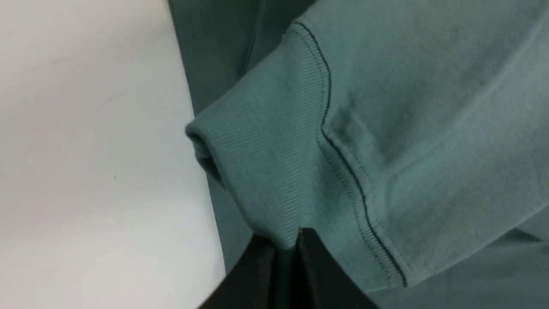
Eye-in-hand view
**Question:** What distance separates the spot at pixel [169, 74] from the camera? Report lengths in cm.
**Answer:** The depth is 22.1cm.

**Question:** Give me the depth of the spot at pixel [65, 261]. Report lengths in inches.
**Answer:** Maybe 10.1in.

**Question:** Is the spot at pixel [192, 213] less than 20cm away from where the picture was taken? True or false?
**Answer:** False

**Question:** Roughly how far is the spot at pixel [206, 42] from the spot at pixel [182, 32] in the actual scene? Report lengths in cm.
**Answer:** I get 1.4cm.

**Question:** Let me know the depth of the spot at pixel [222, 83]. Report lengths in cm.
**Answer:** About 22.1cm.

